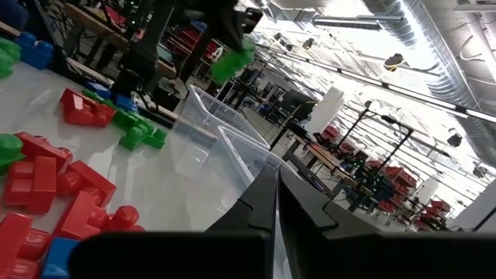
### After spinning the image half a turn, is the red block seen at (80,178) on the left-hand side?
No.

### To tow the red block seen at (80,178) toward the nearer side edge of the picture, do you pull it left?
Yes.

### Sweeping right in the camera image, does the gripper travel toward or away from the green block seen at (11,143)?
Away from.

